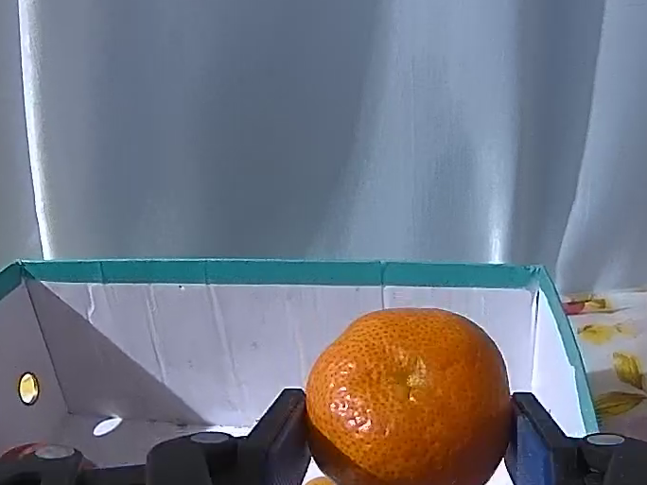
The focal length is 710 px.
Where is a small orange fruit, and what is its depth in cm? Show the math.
Position in the image: (408, 395)
Edges: (307, 417), (511, 406)
Size in the image = sqrt((511 - 307)^2 + (417 - 406)^2) = 204 px
True size ≈ 3.7 cm
Depth = focal length * true size / size in the image = 710 * 3.7 / 204 = 12.9 cm
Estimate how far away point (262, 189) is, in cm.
43.4
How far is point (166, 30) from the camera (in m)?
0.371
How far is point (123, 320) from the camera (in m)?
0.361
